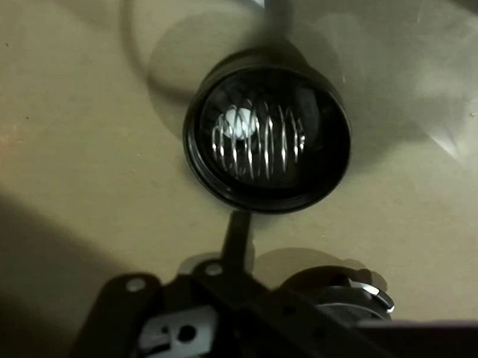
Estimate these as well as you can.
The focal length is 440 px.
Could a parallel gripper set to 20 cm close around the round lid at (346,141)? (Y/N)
Y
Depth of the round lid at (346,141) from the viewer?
24.4 cm or so.
